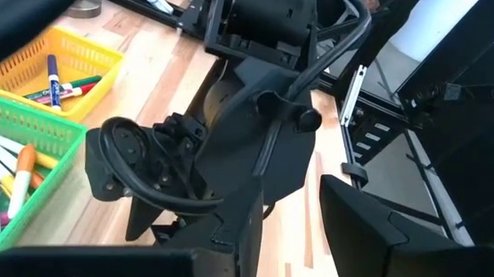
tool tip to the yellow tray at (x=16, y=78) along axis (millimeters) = 281
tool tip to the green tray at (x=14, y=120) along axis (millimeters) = 209
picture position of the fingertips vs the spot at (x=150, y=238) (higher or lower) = higher
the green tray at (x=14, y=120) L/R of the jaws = left
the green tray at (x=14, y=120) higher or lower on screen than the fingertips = higher
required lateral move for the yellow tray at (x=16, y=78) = left
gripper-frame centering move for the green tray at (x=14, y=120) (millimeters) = left: 295 / down: 33
